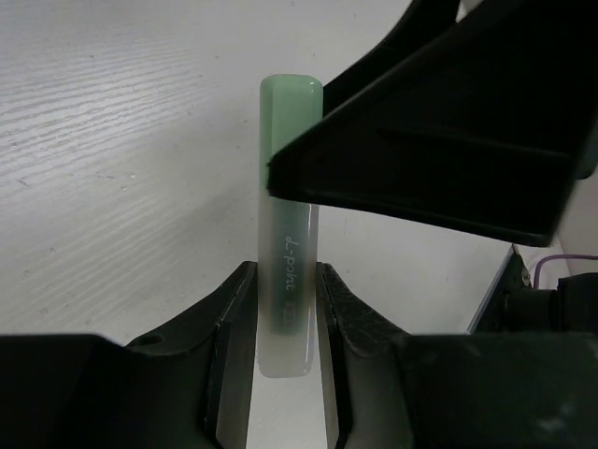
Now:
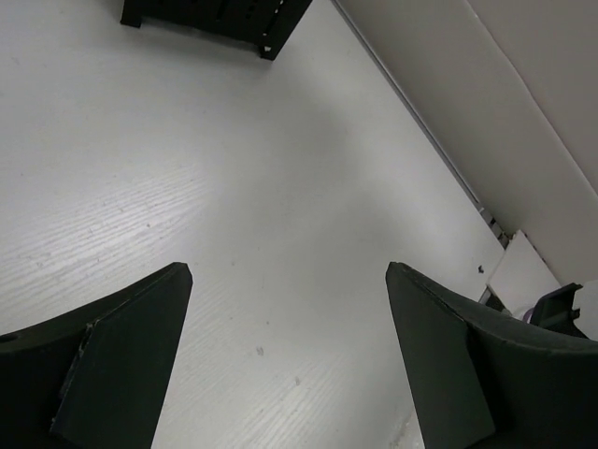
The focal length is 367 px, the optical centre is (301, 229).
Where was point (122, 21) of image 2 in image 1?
out of view
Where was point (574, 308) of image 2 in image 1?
moved
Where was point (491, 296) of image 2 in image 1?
[515, 253]
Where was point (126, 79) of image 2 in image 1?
out of view
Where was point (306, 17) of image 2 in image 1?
out of view
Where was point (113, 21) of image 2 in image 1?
out of view
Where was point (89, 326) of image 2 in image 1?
on the gripper
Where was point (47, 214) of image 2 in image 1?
[126, 119]
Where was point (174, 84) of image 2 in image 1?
out of view
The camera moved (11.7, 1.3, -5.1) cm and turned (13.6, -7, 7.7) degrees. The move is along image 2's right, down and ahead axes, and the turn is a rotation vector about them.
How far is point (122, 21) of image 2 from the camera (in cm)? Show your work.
Same point in image 1: out of view, so can't triangulate
Estimated depth ≈ 37.6 cm
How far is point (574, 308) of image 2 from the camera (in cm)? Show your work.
Same point in image 1: it moved, so can't triangulate
Estimated depth ≈ 36.9 cm
